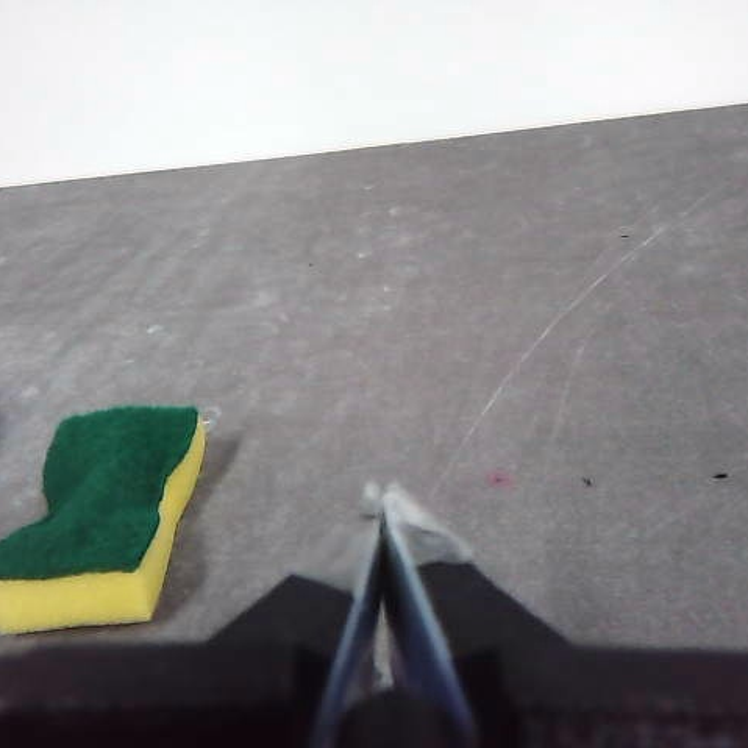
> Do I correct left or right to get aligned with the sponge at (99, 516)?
Left
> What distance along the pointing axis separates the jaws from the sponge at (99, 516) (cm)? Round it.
12 cm
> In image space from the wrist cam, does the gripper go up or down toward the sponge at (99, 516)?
Down
